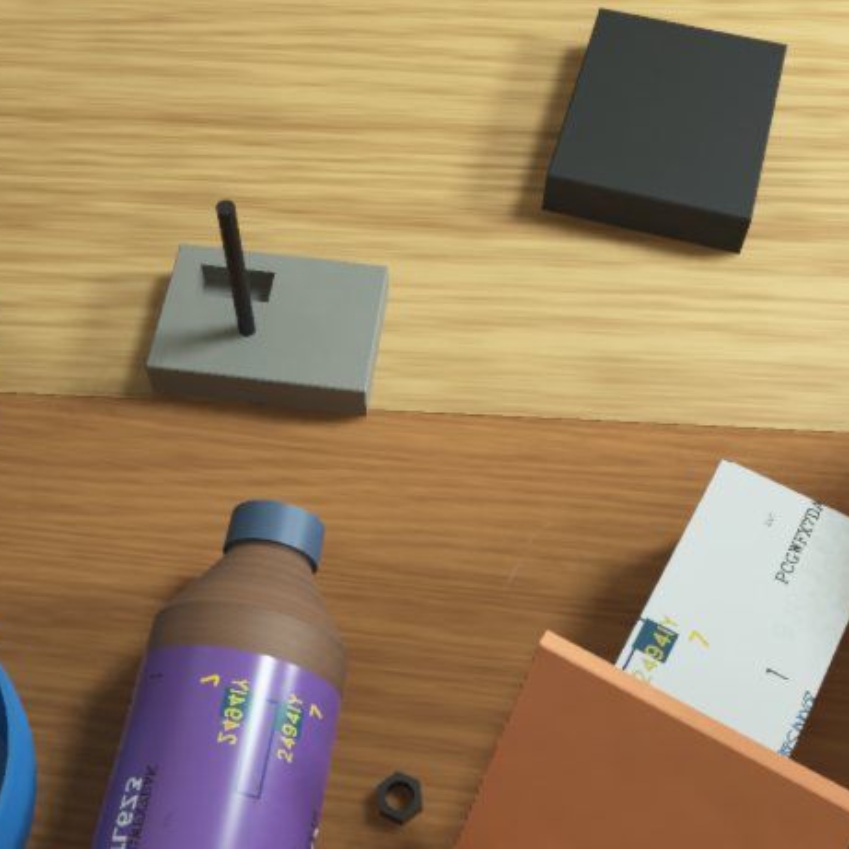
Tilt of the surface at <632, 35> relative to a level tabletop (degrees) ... 0 degrees
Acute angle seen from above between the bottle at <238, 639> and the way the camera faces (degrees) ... 7 degrees
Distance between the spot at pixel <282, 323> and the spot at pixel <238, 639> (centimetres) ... 14.2 cm
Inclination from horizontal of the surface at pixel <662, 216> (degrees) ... 90 degrees
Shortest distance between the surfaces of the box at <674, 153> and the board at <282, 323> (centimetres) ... 7.2 cm
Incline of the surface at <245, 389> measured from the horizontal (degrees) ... 90 degrees
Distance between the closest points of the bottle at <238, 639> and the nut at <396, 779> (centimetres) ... 1.9 cm
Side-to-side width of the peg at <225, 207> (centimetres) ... 0.6 cm
